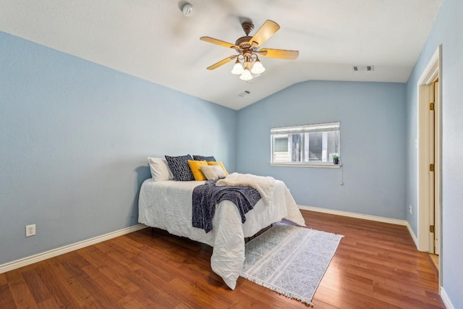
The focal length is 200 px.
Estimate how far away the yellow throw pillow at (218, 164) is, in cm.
365.6
